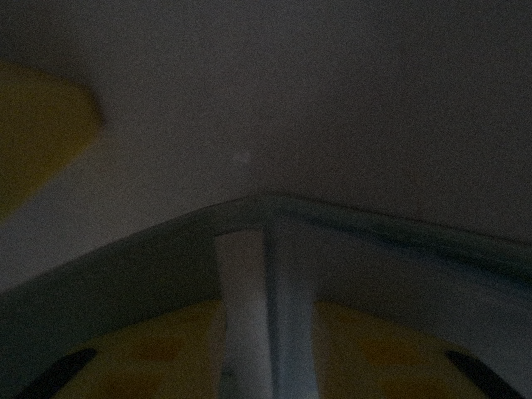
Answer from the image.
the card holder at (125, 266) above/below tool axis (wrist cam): 26 millimeters up
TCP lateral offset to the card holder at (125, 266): 32 millimeters left
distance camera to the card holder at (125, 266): 73 millimeters
